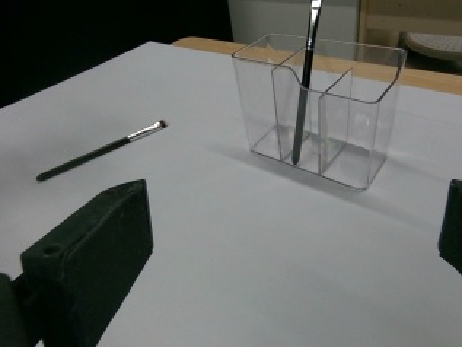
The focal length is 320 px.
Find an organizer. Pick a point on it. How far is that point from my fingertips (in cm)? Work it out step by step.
Where the fingertips would meet: at (290, 190), depth ~ 11.2 cm
Organizer: at (274, 86), depth ~ 25.4 cm
Ahead = object depth - fingertip depth = 25.4 - 11.2 = 14.2 cm
Right of the fingertips ~ -0.2 cm
Down from the fingertips ~ -7.5 cm
Straight-line distance = sqrt(ahead**2 + right**2 + down**2) = sqrt(14.2**2 + (-0.2)**2 + (-7.5)**2) = 16.1 cm
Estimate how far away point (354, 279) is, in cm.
21.0
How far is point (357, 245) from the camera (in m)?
0.230
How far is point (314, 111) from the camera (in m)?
0.245
